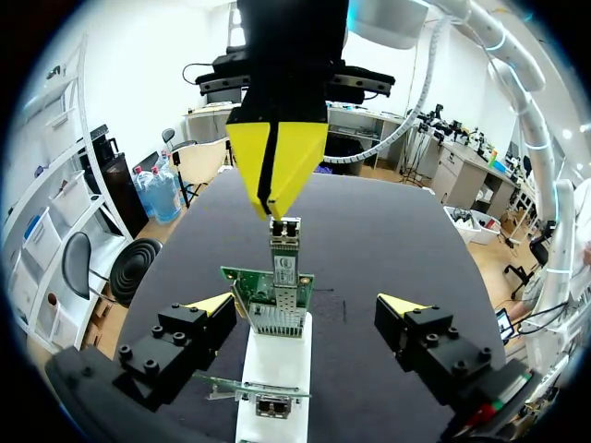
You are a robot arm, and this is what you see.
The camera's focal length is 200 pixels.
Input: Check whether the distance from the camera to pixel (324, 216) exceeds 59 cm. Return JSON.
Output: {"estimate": false}
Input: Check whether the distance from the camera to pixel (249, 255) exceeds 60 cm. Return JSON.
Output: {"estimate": false}
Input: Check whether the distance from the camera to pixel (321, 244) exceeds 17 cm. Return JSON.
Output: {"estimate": true}
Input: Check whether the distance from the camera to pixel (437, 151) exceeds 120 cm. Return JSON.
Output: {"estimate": true}
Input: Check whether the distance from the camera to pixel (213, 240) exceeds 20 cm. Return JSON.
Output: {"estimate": true}
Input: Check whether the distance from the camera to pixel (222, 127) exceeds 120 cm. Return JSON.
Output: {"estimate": true}
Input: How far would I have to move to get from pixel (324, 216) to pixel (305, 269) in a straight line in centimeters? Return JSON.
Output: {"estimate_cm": 14.4}
